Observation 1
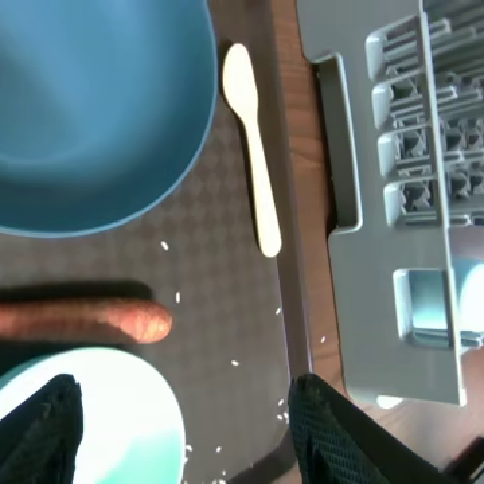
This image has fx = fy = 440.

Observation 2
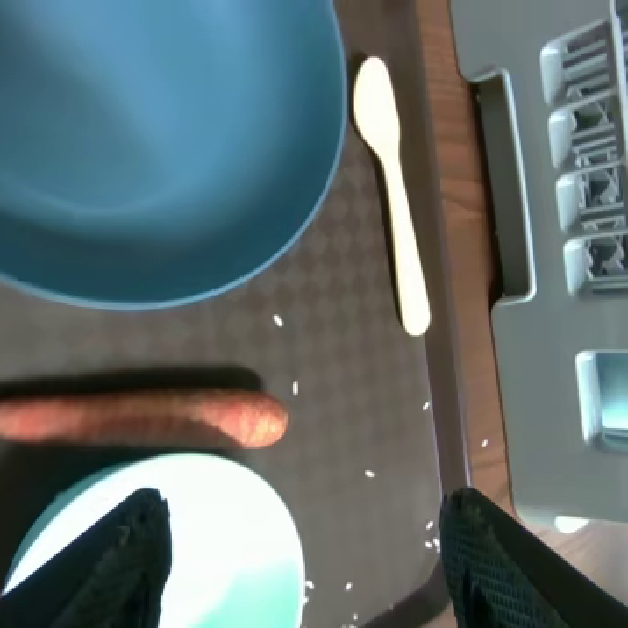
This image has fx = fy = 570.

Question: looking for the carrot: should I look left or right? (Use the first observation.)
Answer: left

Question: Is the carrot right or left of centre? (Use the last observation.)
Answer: left

